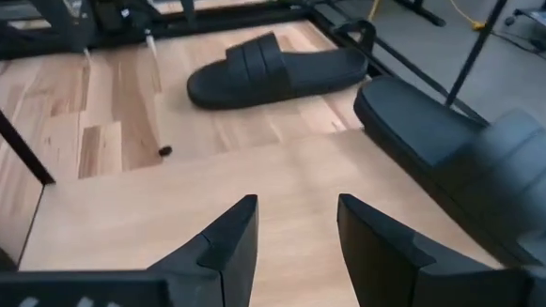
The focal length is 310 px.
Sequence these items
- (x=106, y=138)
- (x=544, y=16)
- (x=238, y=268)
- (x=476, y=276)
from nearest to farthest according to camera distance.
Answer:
(x=476, y=276) → (x=238, y=268) → (x=106, y=138) → (x=544, y=16)

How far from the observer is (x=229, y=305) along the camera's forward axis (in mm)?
63

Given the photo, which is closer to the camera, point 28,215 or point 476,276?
point 476,276

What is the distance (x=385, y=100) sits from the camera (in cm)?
31.3

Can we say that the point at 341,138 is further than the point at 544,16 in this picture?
No

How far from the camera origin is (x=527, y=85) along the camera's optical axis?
2.159 m

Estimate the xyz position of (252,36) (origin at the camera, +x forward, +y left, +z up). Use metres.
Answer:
(0.581, 0.039, 0.224)

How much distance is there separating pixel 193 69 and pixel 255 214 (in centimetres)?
44.8

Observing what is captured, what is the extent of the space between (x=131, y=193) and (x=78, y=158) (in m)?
0.139

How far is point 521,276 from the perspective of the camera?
0.123ft

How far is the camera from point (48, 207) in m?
0.249

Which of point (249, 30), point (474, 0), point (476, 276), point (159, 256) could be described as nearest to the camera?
point (476, 276)

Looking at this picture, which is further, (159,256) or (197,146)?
(197,146)

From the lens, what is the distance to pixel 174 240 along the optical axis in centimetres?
22.4

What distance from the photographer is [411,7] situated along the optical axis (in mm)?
3239

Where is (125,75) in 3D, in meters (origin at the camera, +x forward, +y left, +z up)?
(0.474, 0.230, 0.122)

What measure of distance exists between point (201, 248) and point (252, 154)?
22.3 cm

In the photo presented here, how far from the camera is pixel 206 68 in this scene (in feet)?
1.448

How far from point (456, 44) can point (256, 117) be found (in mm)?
2879

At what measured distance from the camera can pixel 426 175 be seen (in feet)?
0.850

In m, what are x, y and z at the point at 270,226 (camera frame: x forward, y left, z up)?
(0.234, 0.002, -0.056)

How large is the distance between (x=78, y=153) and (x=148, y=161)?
0.279ft

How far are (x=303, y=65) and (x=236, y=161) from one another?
8.96 inches
